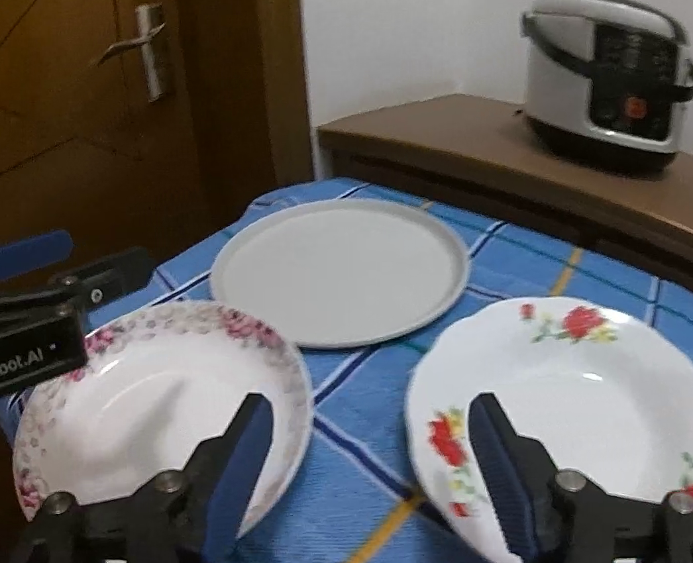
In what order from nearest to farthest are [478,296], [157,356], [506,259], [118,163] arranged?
[157,356] → [478,296] → [506,259] → [118,163]

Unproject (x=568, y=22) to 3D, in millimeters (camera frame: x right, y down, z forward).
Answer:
(225, -274, 309)

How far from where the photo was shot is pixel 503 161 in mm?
391

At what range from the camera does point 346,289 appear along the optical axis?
0.975 ft

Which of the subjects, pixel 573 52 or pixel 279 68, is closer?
pixel 573 52

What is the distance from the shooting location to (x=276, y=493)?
0.142m

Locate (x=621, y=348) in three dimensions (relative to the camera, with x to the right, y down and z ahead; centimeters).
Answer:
(16.6, 3.9, 20.1)

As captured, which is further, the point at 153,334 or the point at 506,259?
the point at 506,259

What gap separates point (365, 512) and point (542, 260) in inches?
9.76

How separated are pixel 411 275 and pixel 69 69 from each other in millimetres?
537

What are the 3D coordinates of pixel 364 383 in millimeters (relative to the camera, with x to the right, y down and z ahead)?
(10, 57, 222)

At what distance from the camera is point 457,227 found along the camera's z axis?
363 millimetres

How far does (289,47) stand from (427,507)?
490mm

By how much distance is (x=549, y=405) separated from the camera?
0.193m

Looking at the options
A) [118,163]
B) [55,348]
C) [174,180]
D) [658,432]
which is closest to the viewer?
[55,348]

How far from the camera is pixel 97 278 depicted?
5.30 inches

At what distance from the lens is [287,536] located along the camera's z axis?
15.0 cm

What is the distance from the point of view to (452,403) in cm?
18.7

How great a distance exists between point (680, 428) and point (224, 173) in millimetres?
629

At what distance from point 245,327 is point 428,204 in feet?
0.824

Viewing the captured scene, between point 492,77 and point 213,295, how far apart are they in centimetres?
70.2

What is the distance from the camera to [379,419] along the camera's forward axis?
7.89 inches
